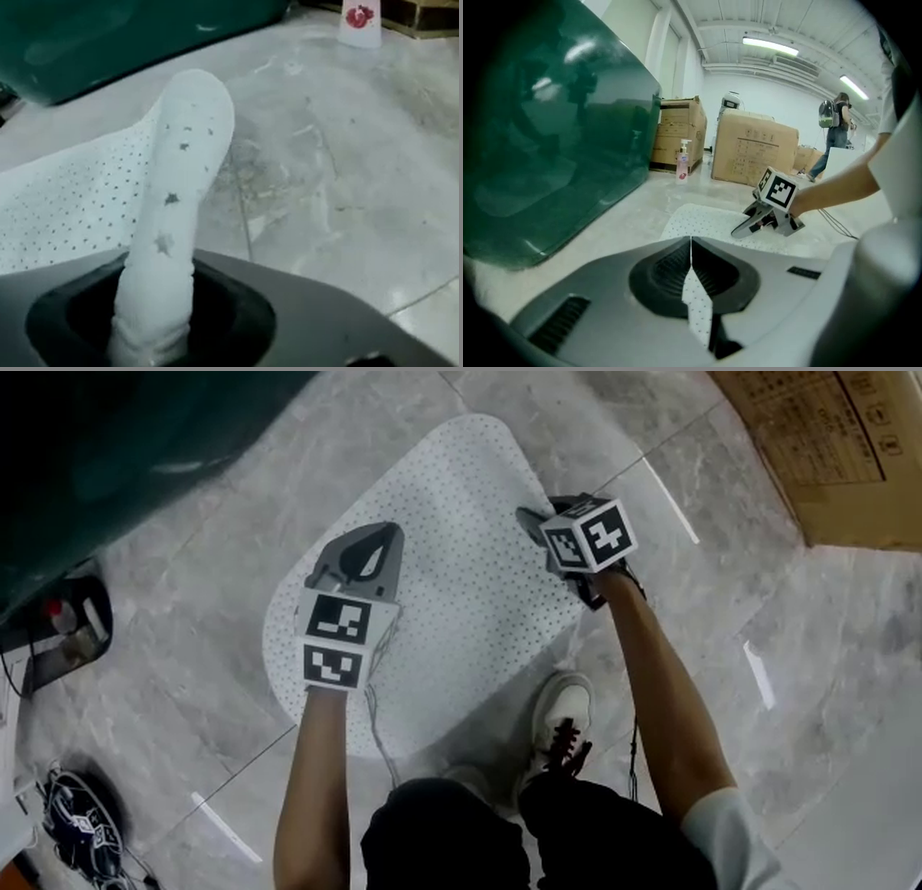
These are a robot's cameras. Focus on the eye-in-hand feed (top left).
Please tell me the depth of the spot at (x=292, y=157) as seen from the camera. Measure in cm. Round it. 17 cm
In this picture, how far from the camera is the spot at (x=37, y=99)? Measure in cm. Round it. 31 cm
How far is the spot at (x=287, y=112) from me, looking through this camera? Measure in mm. 210 mm
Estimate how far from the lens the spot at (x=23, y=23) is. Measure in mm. 155 mm
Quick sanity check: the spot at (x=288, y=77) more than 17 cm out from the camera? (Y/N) Y
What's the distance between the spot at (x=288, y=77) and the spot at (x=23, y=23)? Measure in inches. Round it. 19 in
